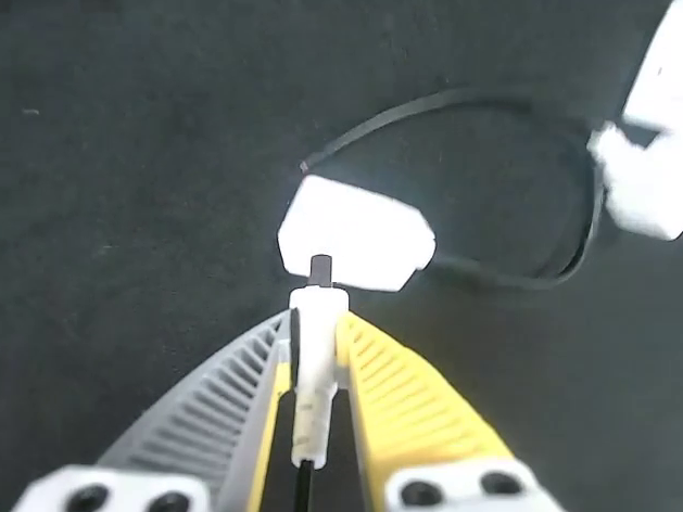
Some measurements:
- foreground pick, the slim white plug located at (312, 366) vs the white socket block located at (356, 240): The slim white plug.
- pixel (525, 331) z-depth: 24.4 cm.
- pixel (315, 395) camera depth: 12.7 cm.
- range to pixel (582, 320): 25.6 cm.
- depth diff pixel (611, 486) - pixel (484, 363): 7.4 cm.
- Euclidean the slim white plug located at (312, 366)–pixel (611, 486): 28.1 cm.
- pixel (50, 276)-pixel (415, 97) closer to camera: Pixel (50, 276).
